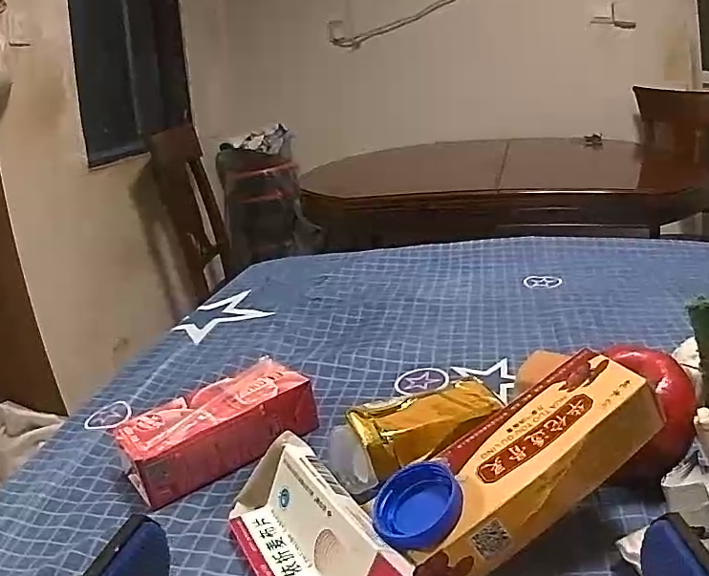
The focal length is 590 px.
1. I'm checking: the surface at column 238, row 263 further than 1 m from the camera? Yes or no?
Yes.
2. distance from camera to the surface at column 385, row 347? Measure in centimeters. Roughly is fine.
Around 51 cm.
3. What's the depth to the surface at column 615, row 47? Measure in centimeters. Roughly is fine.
Around 195 cm.
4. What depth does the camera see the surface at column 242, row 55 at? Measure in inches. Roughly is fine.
Around 94 in.
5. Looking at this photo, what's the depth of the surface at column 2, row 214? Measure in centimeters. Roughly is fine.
Around 126 cm.
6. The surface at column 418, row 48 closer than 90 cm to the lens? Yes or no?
No.
